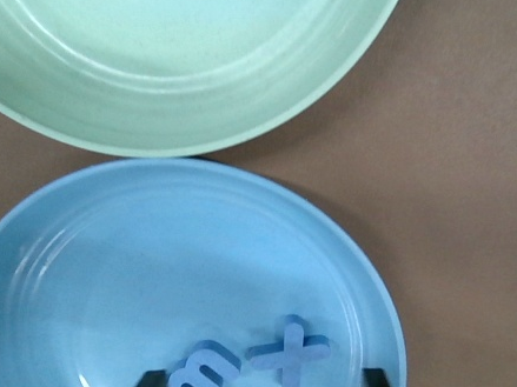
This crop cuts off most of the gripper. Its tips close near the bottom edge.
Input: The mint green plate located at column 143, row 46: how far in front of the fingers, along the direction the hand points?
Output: Estimated 0.035 metres.
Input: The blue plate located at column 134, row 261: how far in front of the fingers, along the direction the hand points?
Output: Estimated 0.046 metres.
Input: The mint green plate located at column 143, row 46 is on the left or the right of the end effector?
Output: Left!
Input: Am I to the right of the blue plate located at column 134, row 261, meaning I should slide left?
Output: yes
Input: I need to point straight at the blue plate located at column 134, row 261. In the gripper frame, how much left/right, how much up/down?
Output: It's 0.061 metres left and 0.036 metres up.
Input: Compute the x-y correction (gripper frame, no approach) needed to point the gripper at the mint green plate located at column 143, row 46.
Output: Go 0.051 metres left and 0.127 metres up.
